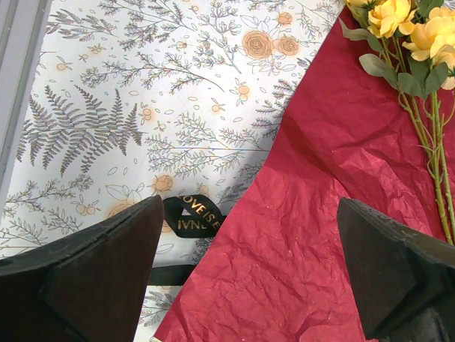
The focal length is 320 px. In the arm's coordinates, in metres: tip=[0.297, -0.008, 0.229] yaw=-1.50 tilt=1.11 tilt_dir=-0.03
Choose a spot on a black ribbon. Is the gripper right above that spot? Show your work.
Black ribbon: at (196, 225)
Spot straight below the gripper: (214, 224)
Error right in the picture ≈ -0.019 m
Error up in the picture ≈ -0.001 m
Picture right, in the arm's axes = (cos(yaw), sin(yaw)) = (cos(-1.50), sin(-1.50)) = (0.071, -0.997)
Picture up, in the arm's axes = (-sin(yaw), cos(yaw)) = (0.997, 0.071)
Move = error right · picture right + error up · picture up = -0.019 · (0.071, -0.997) + (-0.001) · (0.997, 0.071) = (-0.002, 0.019) m
Target = tip + move = (0.297, -0.008) + (-0.002, 0.019) = (0.295, 0.011) m
Length of the move = √((-0.002)² + 0.019²) = 0.019 m
Lined up (within 0.02 m)? 0.019 < 0.02, so yes
